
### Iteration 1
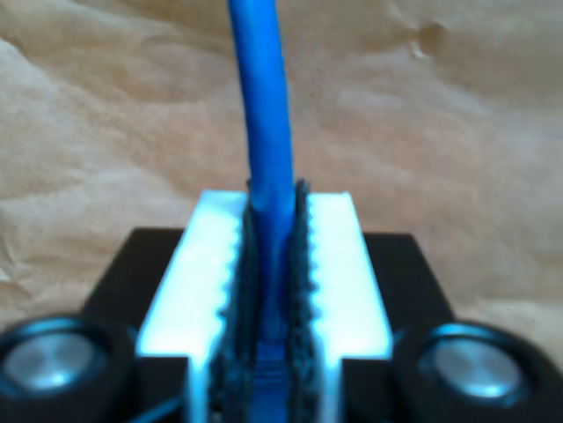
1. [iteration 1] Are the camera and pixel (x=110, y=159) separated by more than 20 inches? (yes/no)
no

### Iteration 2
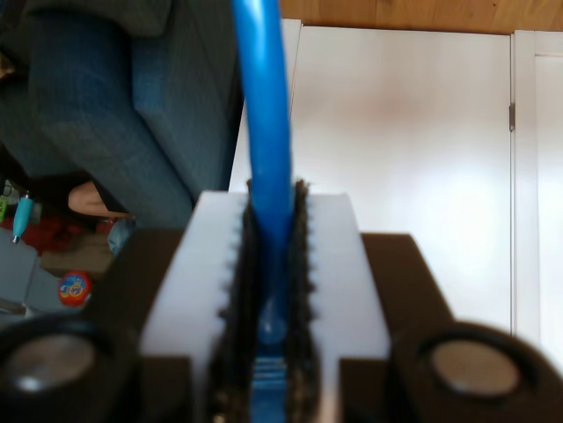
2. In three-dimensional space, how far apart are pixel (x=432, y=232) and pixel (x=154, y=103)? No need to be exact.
About 38 inches, straight-line.
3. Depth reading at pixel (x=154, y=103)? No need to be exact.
Close to 44 inches.
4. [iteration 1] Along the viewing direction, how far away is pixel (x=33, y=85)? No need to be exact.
Approximately 10 inches.
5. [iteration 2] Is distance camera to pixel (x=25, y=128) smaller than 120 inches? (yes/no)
yes
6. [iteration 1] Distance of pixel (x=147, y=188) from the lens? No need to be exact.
Approximately 11 inches.
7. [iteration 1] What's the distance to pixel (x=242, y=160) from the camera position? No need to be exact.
Somewhere near 10 inches.
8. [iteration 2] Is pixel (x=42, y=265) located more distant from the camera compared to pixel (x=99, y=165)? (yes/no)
yes
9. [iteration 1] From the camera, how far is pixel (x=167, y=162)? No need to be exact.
Close to 10 inches.
